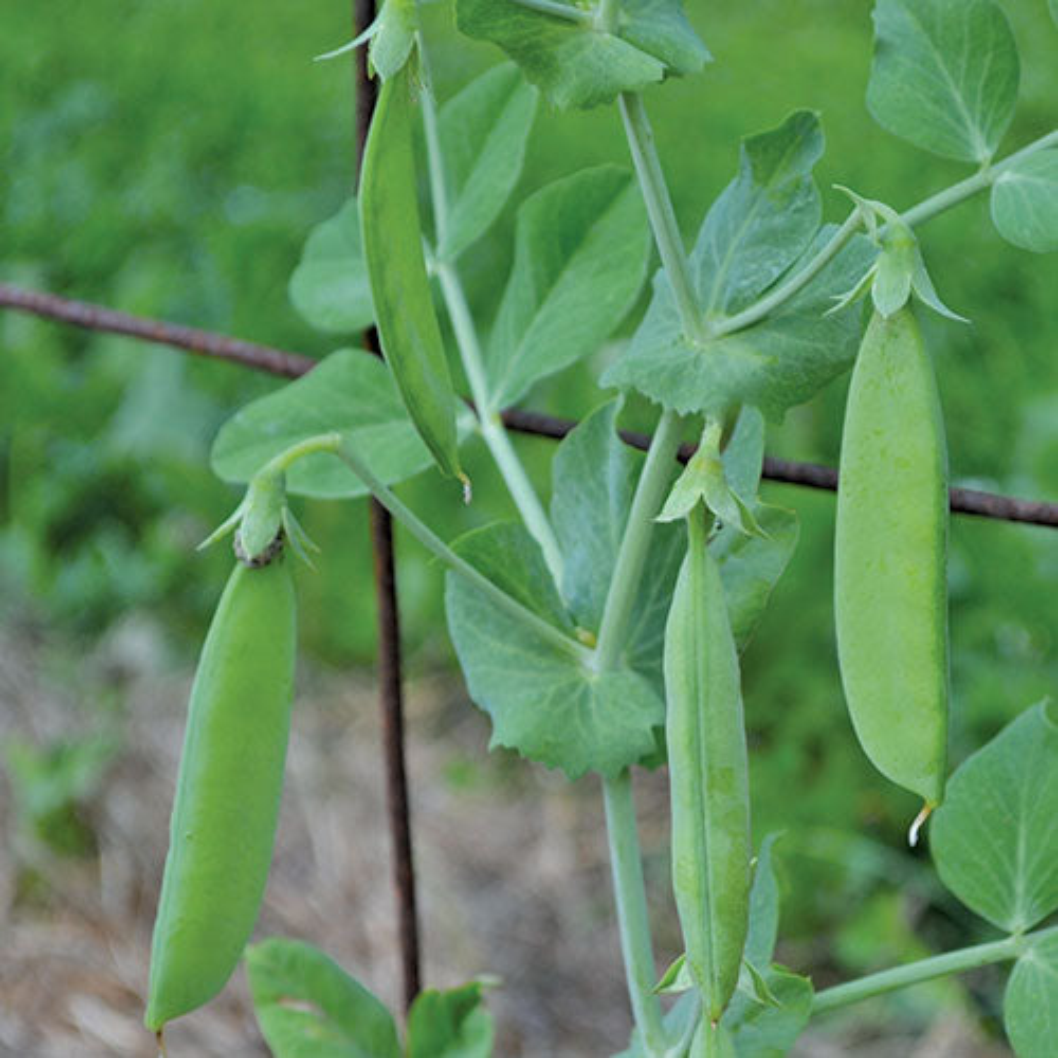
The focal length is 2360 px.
width (the green pea pod at pixel [707, 775]) (centimeters) = 1.1
width (the pea leaf at pixel [741, 276]) (centimeters) = 3.3
max dimension of the green pea pod at pixel [707, 775] (centimeters) = 7.5
the pea leaf at pixel [741, 276] camera depth (centimeters) = 38.5
